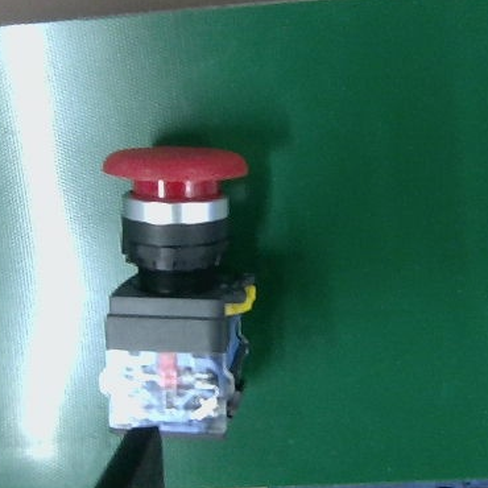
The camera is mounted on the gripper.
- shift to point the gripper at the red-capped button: Left 4.7 cm and up 6.8 cm.
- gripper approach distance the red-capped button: 0.8 cm.
